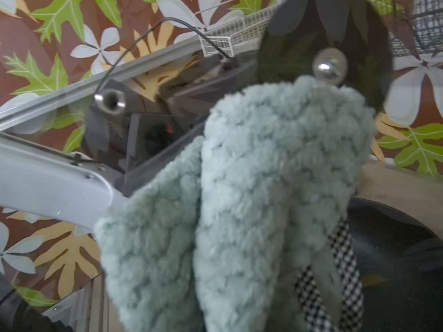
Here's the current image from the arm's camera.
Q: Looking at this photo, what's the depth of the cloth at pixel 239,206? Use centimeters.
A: roughly 7 cm
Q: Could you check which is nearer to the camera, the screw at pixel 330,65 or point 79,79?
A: the screw at pixel 330,65
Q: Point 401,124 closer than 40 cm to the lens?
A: no
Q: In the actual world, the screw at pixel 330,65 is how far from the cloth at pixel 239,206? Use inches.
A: roughly 3 in
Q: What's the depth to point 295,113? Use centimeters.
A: roughly 7 cm
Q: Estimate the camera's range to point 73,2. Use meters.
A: roughly 0.49 m
